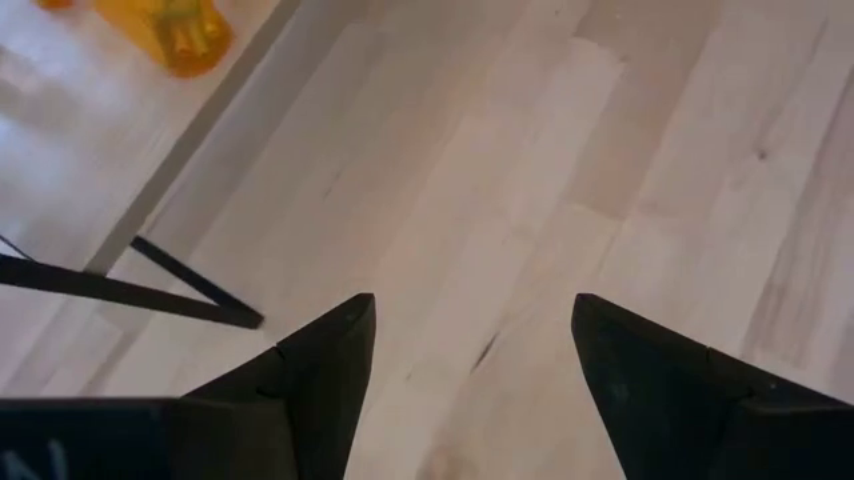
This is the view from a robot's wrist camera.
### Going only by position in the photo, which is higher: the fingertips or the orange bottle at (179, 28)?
the orange bottle at (179, 28)

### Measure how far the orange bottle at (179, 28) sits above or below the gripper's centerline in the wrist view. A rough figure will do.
up: 80 millimetres

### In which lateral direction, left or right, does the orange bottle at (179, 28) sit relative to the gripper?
left

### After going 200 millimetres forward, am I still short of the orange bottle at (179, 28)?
no

